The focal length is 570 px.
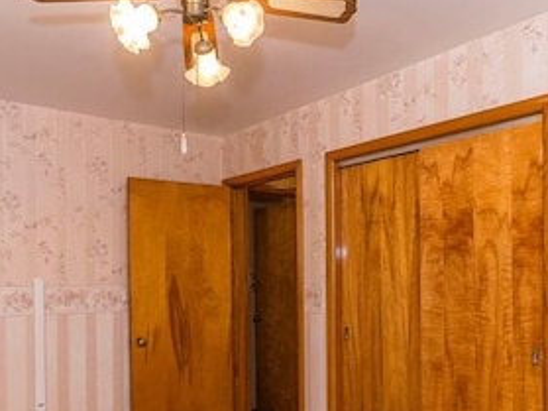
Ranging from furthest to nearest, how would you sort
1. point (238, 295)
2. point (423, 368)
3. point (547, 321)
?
1. point (238, 295)
2. point (423, 368)
3. point (547, 321)

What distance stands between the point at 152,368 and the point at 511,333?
7.15 feet

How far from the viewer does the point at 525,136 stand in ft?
7.60

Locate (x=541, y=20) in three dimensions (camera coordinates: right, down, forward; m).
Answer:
(1.02, -0.69, 2.31)

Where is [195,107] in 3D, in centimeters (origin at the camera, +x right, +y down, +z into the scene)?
(-46, -55, 343)

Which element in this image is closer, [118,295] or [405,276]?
[405,276]

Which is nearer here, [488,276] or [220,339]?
[488,276]

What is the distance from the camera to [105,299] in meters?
3.46

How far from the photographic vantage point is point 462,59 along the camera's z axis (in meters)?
2.58

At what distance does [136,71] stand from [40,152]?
2.99 ft

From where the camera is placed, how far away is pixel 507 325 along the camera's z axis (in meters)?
2.27

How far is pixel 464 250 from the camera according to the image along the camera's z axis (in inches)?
96.9

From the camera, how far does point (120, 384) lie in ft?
11.3

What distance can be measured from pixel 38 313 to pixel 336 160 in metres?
1.89

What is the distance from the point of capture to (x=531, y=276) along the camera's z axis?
2.22 metres

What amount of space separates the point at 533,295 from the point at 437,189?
64 cm

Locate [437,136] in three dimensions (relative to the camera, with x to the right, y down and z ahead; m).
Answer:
(0.75, -0.30, 2.69)

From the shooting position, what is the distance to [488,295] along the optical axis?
92.5 inches

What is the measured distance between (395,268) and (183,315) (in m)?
1.48

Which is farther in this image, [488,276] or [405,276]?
[405,276]

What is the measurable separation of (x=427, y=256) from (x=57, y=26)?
184 centimetres

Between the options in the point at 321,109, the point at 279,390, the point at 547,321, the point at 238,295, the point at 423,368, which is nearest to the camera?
the point at 547,321

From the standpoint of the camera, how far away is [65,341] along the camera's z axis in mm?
3280
